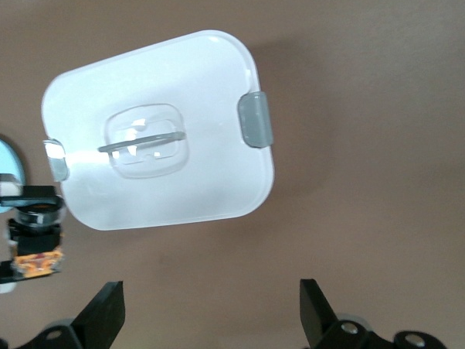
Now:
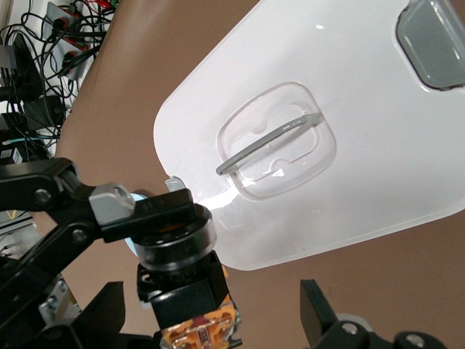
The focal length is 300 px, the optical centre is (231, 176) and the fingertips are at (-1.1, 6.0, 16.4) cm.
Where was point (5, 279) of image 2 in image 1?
out of view
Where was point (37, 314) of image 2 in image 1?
out of view
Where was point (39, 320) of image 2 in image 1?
out of view
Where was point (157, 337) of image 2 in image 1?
[9, 260]
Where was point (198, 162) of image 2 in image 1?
[82, 135]
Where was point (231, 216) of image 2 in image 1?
[99, 185]
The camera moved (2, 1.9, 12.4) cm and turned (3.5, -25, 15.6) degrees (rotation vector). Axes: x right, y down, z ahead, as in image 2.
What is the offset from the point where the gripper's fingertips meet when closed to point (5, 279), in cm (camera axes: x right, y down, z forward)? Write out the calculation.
Match in image 1: out of view, so can't triangulate
Estimated depth: about 15.8 cm
Right of the camera: about -12.1 cm
Down from the camera: about 5.5 cm
From the fingertips = (right, down, depth) - fingertips = (-12.1, 5.5, 15.8) - (-1.1, 6.0, 16.4) = (-11.0, -0.5, -0.6) cm
Between the fingers? no
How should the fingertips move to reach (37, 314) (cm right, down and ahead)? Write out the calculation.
Match in image 1: out of view, so can't triangulate
Estimated depth: about 16.5 cm
Right of the camera: about -10.8 cm
Down from the camera: about 7.7 cm
From the fingertips = (right, down, depth) - fingertips = (-10.8, 7.7, 16.5) - (-1.1, 6.0, 16.4) = (-9.7, 1.7, 0.1) cm
Between the fingers? no
